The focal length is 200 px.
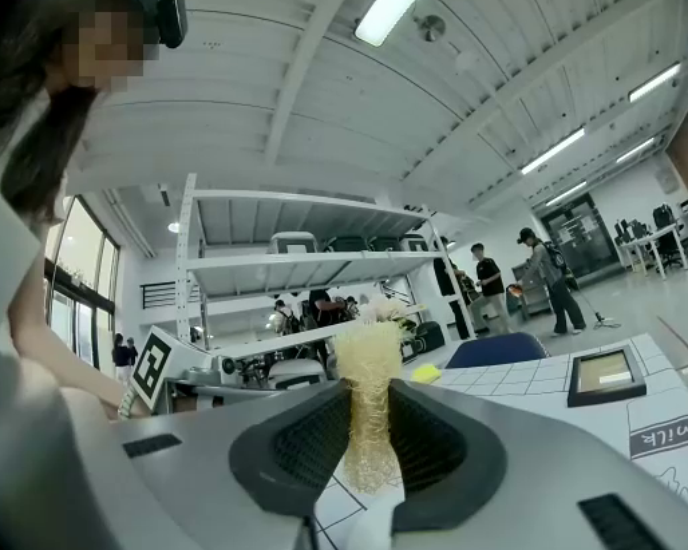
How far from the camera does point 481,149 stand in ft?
7.444

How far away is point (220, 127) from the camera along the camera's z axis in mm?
1519

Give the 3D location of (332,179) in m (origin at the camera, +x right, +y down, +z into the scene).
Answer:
(-0.161, -1.195, 2.434)

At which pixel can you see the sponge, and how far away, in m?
[371, 406], 0.097 m

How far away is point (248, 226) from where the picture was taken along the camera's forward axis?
1.397 metres

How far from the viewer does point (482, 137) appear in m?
2.047

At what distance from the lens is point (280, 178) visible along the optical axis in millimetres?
2183

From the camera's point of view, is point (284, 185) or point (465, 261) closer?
point (284, 185)

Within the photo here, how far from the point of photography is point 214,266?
897 mm

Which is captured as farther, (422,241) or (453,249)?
(453,249)

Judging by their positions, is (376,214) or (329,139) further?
(329,139)

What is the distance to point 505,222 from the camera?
147.72 inches

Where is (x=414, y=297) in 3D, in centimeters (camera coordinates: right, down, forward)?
(78.3, 25.5, 215.7)

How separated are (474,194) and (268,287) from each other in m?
4.053

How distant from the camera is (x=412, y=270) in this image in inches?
83.27

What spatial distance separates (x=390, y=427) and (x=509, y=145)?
378.0 centimetres

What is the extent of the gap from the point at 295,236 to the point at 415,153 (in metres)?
2.118

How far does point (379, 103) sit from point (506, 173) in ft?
9.351
